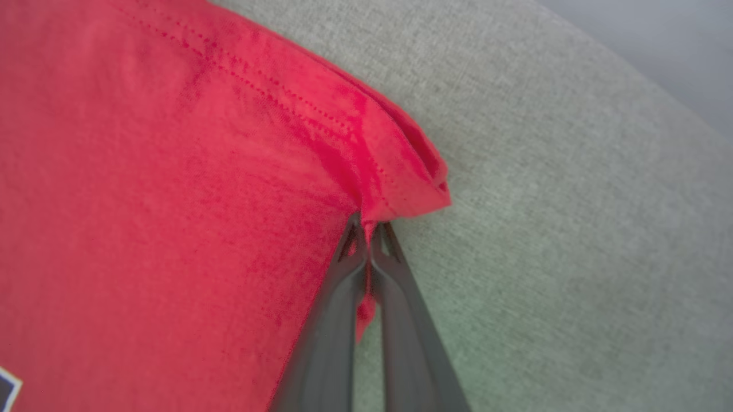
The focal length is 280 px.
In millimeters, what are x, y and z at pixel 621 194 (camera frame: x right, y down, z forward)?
(97, -2, 102)

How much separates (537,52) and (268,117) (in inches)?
3.81

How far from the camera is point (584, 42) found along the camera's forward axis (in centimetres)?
9.9

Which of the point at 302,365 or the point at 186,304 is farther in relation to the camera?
the point at 186,304

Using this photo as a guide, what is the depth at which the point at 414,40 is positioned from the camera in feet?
0.306

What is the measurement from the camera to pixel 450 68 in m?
0.095

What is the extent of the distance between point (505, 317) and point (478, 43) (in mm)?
98

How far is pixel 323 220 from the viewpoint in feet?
0.316

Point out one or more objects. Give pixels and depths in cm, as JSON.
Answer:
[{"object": "garment", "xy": [172, 172], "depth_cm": 9.5}]

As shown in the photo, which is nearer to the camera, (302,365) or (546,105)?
(302,365)

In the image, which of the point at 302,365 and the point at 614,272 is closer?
the point at 302,365

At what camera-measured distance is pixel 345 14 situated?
0.091m

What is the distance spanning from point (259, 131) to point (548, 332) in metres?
0.129

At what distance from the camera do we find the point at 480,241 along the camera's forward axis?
98 mm

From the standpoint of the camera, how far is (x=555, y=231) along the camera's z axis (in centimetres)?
10.0

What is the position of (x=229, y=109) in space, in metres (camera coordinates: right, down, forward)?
(-0.047, -0.032, 0.096)

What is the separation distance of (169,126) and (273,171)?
0.040m

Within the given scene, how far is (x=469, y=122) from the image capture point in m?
0.096
